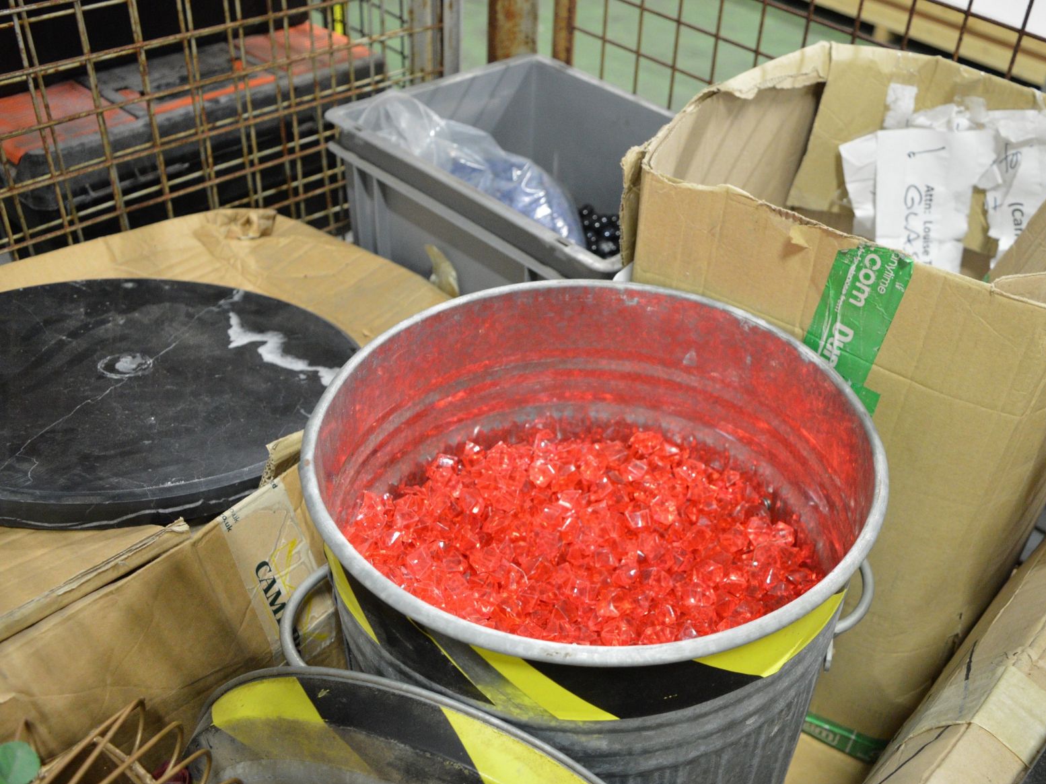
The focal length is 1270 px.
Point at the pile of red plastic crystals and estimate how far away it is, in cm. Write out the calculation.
Position in the image: (587, 538)
Edge pixels: (351, 526), (812, 553)
Size in the image = √((812 − 351)² + (553 − 526)²) = 462 px
Physical size ≈ 38.8 cm
Distance from the camera = focal length × physical size / size in the image = 1270 × 38.8 / 462 = 106.7 cm
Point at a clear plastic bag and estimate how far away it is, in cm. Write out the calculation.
Position in the image: (473, 161)
Edge pixels: (372, 102), (581, 229)
Size in the image = √((581 − 372)² + (229 − 102)²) = 245 px
Physical size ≈ 31.0 cm
Distance from the camera = focal length × physical size / size in the image = 1270 × 31.0 / 245 = 160.7 cm
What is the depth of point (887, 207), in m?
1.33
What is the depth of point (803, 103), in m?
1.34
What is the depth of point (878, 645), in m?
1.26
